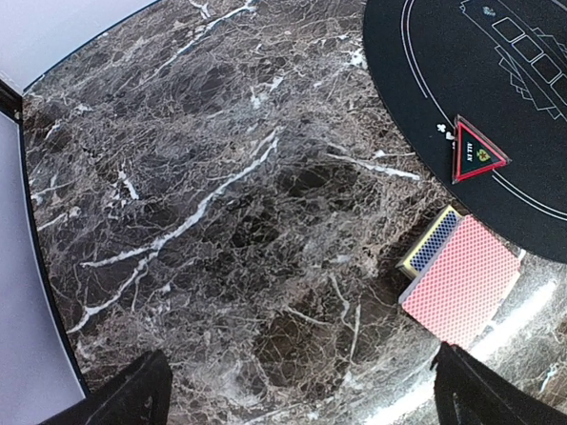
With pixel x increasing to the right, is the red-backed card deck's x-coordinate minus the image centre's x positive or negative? positive
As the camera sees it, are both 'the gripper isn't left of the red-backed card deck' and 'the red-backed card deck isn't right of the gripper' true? no
